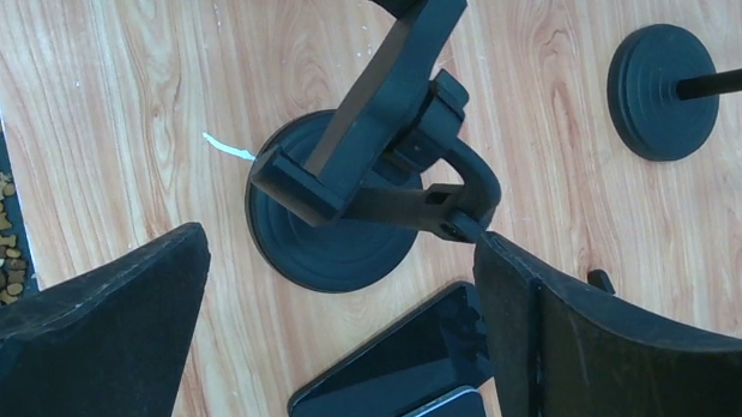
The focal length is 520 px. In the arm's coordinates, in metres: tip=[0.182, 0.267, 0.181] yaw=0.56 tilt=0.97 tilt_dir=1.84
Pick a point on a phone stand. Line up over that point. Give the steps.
Phone stand: at (341, 207)
Going straight down, the gripper lands at: (240, 215)
Offset right in the picture ~ -0.007 m (measured in the arm's xy plane; from this camera angle, the point appears right of the landing spot)
Offset up in the picture ~ 0.009 m
Picture right, in the arm's axes = (cos(yaw), sin(yaw)) = (cos(0.56), sin(0.56)) = (0.847, 0.531)
Picture up, in the arm's axes = (-sin(yaw), cos(yaw)) = (-0.531, 0.847)
Move = offset right * picture right + offset up * picture up = -0.007 * (0.847, 0.531) + 0.009 * (-0.531, 0.847) = (-0.011, 0.004) m
New position = tip + move = (0.182, 0.267) + (-0.011, 0.004) = (0.171, 0.271) m
Distance to move = sqrt((-0.011)**2 + 0.004**2) = 0.012 m
Lined up before moving (within 0.02 m)? 0.012 < 0.02, so yes
